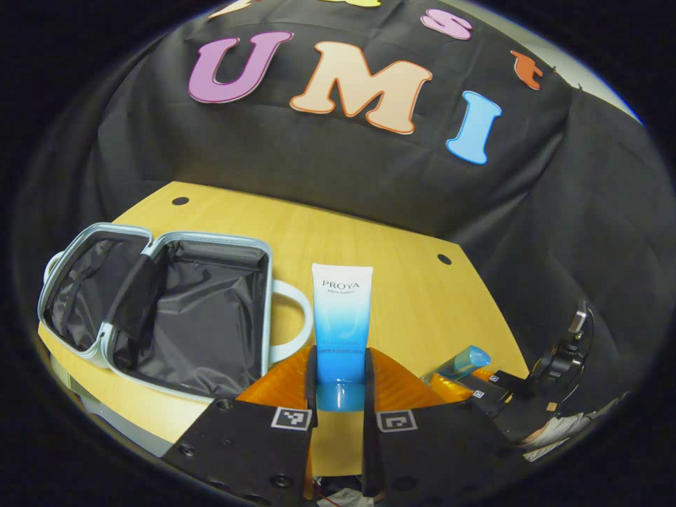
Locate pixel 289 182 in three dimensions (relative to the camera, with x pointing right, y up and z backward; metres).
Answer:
(-0.139, 0.232, -0.607)

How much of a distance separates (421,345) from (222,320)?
33.1 cm

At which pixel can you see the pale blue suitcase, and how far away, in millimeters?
[158,310], 263 millimeters

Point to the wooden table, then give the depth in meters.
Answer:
(390, 282), 0.468 meters

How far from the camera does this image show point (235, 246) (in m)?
0.356

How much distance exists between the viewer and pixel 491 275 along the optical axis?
74.4cm

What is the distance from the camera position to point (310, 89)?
41.0 centimetres

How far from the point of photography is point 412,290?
463 mm

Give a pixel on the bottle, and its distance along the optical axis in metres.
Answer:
[457,362], 0.230 metres

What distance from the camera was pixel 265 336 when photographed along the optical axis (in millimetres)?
242

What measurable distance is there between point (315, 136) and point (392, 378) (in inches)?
23.37

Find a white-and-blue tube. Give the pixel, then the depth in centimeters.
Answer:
(341, 317), 12.7 centimeters

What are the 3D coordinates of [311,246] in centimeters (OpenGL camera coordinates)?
(-5.9, 1.7, -49.8)

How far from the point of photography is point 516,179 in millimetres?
567

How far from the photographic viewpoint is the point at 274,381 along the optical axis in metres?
0.090

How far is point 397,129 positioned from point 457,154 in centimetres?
20.0

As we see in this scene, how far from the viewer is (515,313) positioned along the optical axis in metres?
0.757

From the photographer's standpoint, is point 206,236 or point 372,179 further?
point 372,179

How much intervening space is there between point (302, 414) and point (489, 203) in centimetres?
84.0

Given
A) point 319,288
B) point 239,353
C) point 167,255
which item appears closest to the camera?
point 319,288

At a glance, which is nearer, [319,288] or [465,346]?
[319,288]
